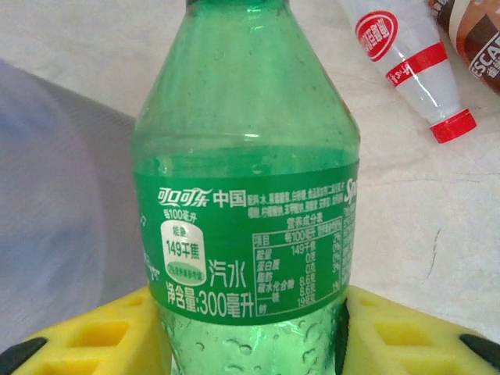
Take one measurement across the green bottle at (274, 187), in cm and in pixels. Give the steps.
Actual span ~ 5.3 cm
Edge pixels: (137, 187), (355, 187)
Span in the image = 355 - 137 = 218 px
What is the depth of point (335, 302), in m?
0.077
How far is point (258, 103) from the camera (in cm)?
6.6
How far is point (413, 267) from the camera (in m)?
0.277
